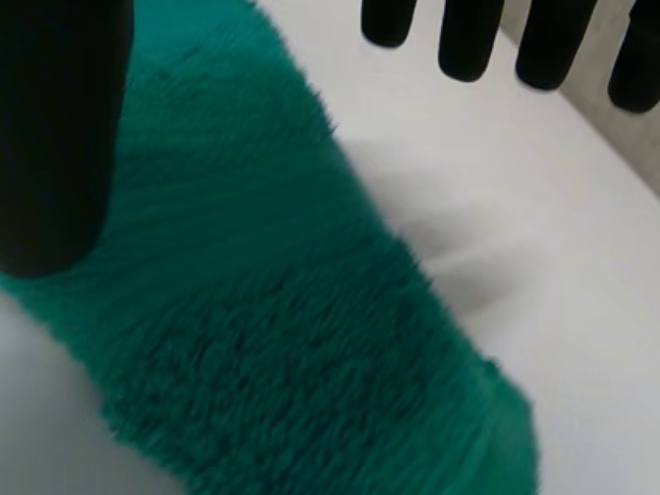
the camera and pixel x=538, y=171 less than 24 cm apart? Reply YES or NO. NO
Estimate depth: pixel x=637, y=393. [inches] about 9.1 in
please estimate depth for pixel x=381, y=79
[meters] about 0.332 m
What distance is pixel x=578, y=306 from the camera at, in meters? about 0.257 m
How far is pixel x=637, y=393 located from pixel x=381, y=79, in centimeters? about 20.2 cm
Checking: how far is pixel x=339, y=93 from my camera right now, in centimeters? about 30.1 cm
